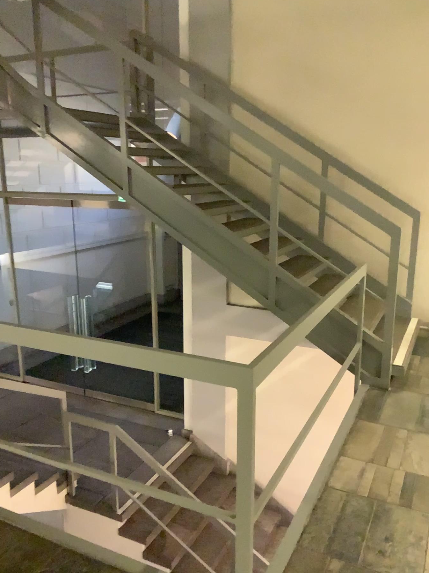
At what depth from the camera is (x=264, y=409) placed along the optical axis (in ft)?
8.06

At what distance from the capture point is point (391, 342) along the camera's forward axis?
404 centimetres

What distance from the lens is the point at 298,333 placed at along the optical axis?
6.61ft

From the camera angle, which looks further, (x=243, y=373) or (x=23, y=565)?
(x=23, y=565)

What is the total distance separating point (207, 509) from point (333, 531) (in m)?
0.70

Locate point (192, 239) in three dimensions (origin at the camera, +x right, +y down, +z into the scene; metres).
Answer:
(-0.17, -0.38, 4.06)

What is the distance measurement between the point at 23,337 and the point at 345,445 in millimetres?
1807

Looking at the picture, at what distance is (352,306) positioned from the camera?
3.50m

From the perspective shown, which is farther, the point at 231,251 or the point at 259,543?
the point at 231,251

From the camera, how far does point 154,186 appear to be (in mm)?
4124

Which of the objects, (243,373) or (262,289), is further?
(262,289)

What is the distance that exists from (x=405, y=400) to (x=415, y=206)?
2.04m

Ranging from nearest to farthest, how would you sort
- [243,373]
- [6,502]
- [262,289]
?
1. [243,373]
2. [6,502]
3. [262,289]

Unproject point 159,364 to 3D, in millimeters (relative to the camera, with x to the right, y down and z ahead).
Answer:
(-193, 271, 1777)

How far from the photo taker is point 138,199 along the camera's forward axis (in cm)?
416

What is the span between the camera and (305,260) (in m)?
4.45

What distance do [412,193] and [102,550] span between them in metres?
3.96

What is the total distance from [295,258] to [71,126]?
226 centimetres

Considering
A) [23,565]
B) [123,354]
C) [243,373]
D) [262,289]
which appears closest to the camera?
[243,373]

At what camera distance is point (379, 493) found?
2.41m

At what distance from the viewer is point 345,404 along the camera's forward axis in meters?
2.87

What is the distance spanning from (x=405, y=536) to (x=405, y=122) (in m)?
3.70

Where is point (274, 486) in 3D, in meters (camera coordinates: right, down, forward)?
(0.24, 0.79, 2.01)
